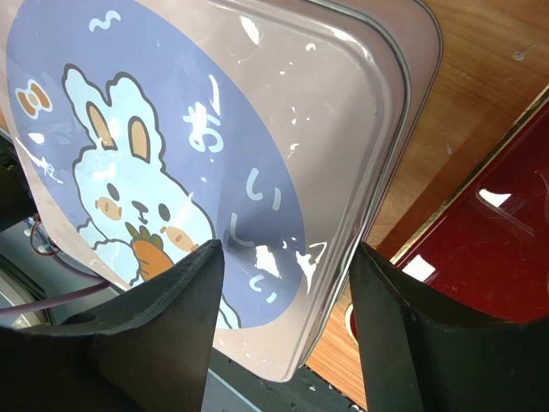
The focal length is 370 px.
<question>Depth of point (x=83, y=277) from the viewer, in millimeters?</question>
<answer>approx. 446 mm</answer>
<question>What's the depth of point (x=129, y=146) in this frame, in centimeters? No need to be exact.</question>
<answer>approx. 15 cm</answer>
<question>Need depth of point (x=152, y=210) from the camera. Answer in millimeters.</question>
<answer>approx. 167 mm</answer>
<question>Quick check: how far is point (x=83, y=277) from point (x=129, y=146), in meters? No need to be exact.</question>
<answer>approx. 0.36 m</answer>
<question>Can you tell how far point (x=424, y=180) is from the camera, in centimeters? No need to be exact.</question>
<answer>approx. 16 cm</answer>
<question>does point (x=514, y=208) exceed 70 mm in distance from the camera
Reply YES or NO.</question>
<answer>YES</answer>
